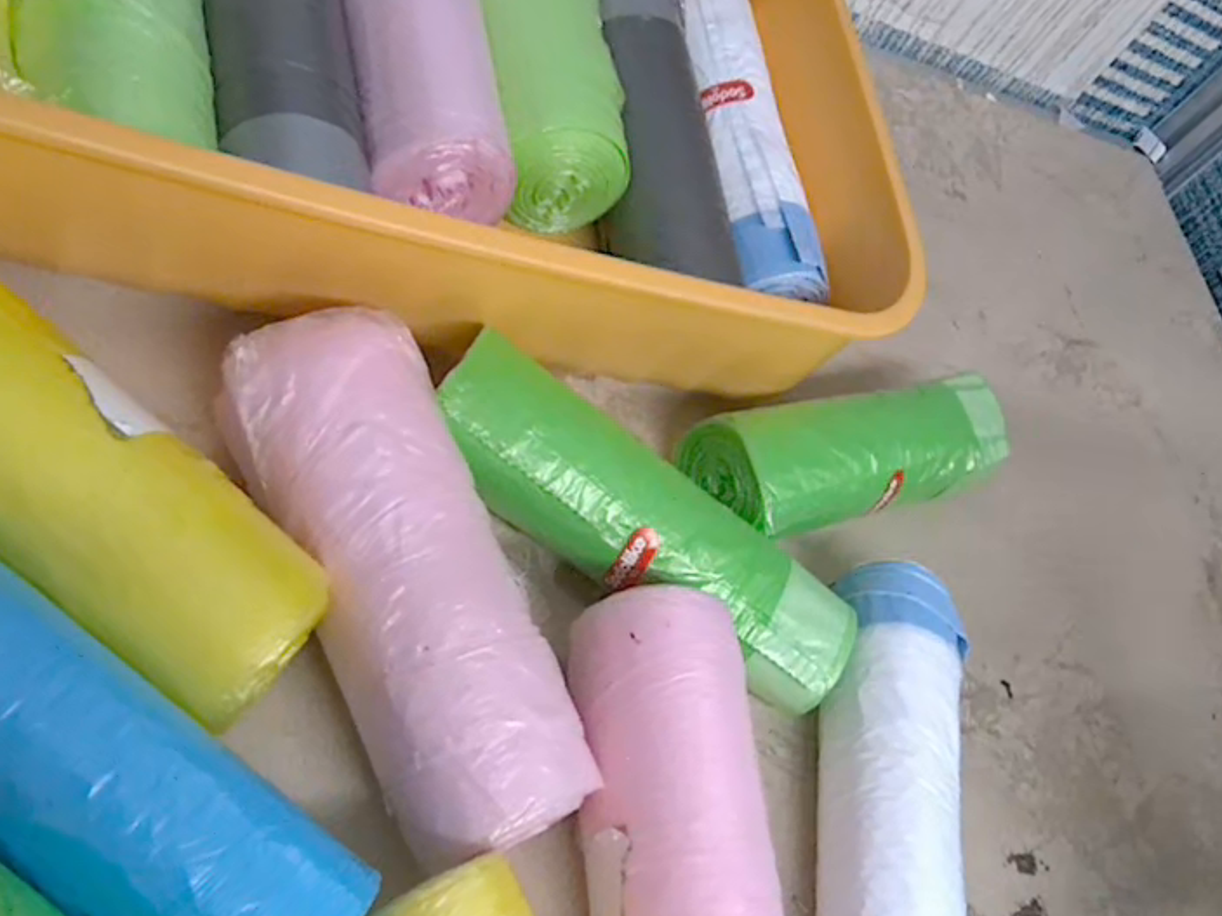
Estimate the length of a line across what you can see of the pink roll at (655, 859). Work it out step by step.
True size ≈ 4.7 cm
Edges: (586, 871), (768, 841)
Size in the image = √((768 − 586)² + (871 − 841)²) = 184 px
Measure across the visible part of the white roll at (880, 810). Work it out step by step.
True size ≈ 4.2 cm
Edges: (819, 810), (960, 810)
Size in the image = 960 − 819 = 141 px
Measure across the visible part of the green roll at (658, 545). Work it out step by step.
True size ≈ 14.2 cm
Edges: (444, 383), (836, 679)
Size in the image = √((836 − 444)² + (679 − 383)²) = 491 px
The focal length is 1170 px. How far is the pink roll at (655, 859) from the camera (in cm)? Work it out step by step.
Depth = focal length × true size ÷ size in the image = 1170 × 4.7 ÷ 184 = 29.9 cm
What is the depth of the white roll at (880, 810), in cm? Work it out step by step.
Depth = focal length × true size ÷ size in the image = 1170 × 4.2 ÷ 141 = 34.9 cm
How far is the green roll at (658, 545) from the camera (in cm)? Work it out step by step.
Depth = focal length × true size ÷ size in the image = 1170 × 14.2 ÷ 491 = 33.8 cm
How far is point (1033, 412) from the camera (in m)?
0.553
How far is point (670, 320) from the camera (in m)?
0.352
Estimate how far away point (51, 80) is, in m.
0.284
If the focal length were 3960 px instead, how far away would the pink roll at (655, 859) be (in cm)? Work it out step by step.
Depth = focal length × true size ÷ size in the image = 3960 × 4.7 ÷ 184 = 101.2 cm
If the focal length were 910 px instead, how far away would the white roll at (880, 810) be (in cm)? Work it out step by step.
Depth = focal length × true size ÷ size in the image = 910 × 4.2 ÷ 141 = 27.1 cm
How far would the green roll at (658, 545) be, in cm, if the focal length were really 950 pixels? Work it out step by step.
Depth = focal length × true size ÷ size in the image = 950 × 14.2 ÷ 491 = 27.5 cm
